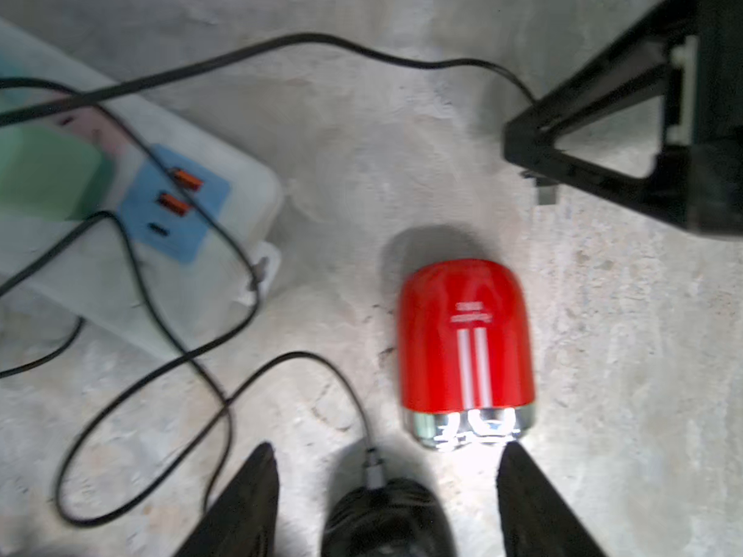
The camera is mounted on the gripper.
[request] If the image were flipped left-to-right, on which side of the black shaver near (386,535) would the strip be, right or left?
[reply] Right
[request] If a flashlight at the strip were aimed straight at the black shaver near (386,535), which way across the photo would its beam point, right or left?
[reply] Right
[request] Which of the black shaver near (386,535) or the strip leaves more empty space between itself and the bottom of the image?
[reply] The strip
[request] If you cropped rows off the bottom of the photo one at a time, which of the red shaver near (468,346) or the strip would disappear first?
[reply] The red shaver
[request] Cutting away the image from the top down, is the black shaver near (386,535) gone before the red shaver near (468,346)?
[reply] No
